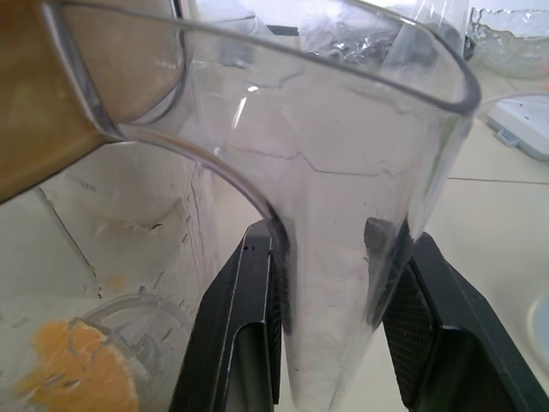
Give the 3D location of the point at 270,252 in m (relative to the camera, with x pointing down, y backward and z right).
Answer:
(0.010, -0.073, 0.000)

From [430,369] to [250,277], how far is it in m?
0.037

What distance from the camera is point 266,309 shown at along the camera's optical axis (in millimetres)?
62

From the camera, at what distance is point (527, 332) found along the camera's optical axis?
20.4 cm

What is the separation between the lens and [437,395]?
0.063 m

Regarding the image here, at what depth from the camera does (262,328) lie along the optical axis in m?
0.060

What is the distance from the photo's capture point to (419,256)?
0.070m

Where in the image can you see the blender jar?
(343, 215)

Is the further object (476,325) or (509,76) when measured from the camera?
(509,76)

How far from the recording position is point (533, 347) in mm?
198

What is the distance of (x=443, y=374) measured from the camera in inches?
2.40

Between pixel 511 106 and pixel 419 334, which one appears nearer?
pixel 419 334

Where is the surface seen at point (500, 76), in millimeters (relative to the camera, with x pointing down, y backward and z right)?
(-193, -502, 345)

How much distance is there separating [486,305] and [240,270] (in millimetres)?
48

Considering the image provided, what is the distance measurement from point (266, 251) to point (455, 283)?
38mm

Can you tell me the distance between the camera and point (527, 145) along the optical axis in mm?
348

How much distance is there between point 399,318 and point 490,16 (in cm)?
58.3
